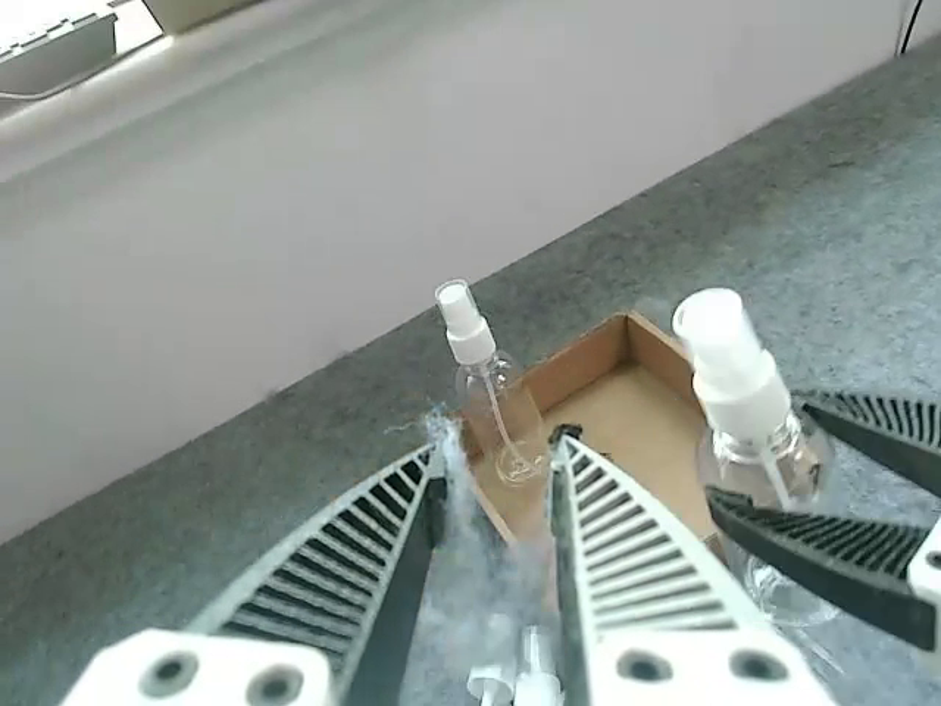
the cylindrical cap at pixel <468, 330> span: 4.5 centimeters
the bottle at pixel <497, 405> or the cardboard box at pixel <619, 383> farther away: The cardboard box
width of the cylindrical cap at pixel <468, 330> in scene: 1.9 centimeters
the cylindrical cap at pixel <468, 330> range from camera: 33.8 centimeters
